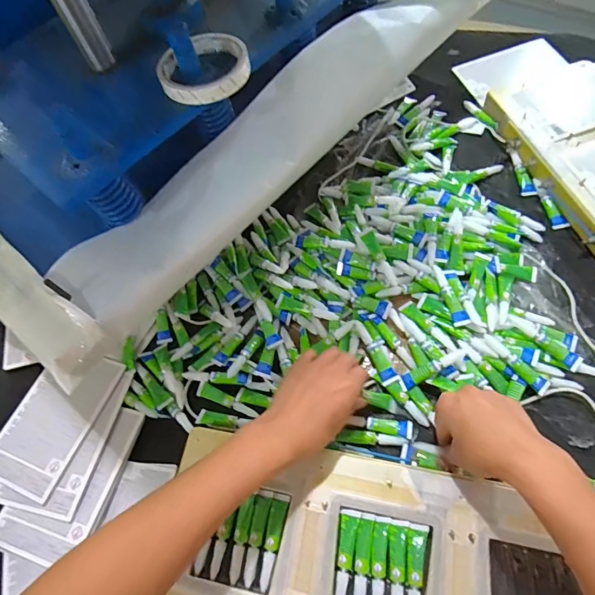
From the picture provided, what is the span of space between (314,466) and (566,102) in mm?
611

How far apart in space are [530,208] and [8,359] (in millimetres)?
738

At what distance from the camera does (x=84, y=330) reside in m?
0.378

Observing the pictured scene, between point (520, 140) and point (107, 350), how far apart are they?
1.970ft

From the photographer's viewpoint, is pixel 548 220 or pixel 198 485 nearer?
pixel 198 485

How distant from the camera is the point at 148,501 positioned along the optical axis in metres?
0.315

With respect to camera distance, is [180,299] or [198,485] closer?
[198,485]

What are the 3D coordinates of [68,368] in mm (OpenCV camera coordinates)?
(-212, 66, 382)

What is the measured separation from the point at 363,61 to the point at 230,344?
36.6cm

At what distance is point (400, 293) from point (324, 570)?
306 millimetres

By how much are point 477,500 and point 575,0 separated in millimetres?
2379

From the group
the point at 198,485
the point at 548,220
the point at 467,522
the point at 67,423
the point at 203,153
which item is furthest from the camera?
the point at 548,220

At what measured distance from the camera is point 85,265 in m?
0.390

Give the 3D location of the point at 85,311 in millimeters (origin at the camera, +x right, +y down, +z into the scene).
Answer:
(-202, 14, 392)

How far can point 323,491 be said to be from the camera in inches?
16.01

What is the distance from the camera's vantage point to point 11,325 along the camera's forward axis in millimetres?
393

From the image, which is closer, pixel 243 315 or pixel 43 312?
pixel 43 312

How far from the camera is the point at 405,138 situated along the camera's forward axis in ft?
2.056

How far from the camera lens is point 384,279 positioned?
515 mm

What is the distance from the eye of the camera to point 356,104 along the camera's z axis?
48.9 cm

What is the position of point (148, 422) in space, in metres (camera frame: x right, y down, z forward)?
(-0.177, 0.148, 0.489)

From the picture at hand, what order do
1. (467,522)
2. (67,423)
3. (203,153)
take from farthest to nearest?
(67,423)
(203,153)
(467,522)

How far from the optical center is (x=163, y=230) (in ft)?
1.335
